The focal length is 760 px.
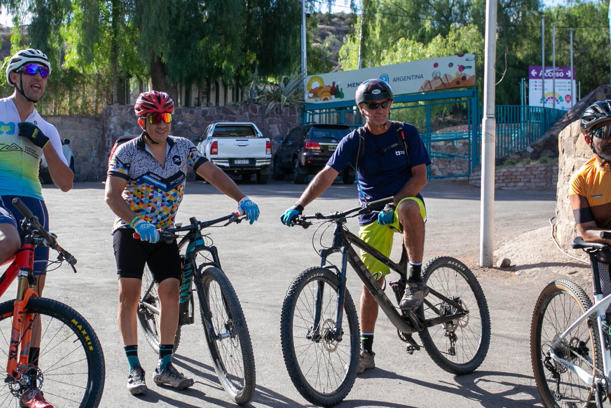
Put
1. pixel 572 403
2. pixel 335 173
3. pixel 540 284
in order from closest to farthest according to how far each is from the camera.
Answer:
pixel 572 403 → pixel 335 173 → pixel 540 284

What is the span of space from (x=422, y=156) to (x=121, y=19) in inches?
922

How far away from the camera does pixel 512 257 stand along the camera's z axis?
991cm

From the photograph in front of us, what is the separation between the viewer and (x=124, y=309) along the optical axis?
4.76 metres

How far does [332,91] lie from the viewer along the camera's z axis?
2775cm

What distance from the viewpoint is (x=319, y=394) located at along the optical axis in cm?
456

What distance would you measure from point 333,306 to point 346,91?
23475mm

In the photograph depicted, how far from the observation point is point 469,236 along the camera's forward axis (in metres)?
12.0

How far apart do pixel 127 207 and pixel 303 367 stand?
1.48 metres

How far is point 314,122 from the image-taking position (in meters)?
25.3

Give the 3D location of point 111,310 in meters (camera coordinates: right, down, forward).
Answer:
(-1.77, 0.97, 6.79)

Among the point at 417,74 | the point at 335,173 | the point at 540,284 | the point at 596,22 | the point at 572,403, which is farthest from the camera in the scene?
the point at 596,22

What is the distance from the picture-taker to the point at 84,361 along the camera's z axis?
3756 millimetres

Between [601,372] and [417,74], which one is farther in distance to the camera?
[417,74]

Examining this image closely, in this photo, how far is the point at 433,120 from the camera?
54841 mm

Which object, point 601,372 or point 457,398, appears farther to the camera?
point 457,398

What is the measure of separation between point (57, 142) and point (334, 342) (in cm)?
208

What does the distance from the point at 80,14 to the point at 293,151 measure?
8964 millimetres

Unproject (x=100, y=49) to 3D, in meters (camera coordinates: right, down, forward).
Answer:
(-7.39, -5.56, 26.95)

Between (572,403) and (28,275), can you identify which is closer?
(28,275)

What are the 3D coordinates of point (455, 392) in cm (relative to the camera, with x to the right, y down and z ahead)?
(98, 124, 503)

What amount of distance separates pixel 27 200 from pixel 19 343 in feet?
3.28

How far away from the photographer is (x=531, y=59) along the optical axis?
179 ft
